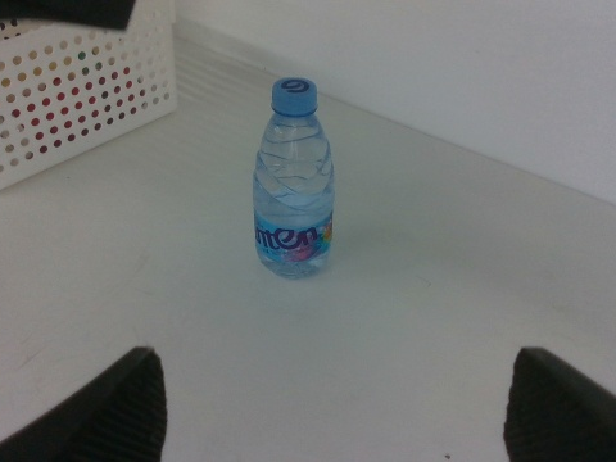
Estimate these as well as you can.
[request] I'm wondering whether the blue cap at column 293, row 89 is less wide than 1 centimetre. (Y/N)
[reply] N
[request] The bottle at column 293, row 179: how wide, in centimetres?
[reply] approximately 6.1 centimetres
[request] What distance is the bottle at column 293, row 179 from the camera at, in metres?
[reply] approximately 0.430 metres
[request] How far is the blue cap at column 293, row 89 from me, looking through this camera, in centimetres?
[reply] approximately 40.3 centimetres
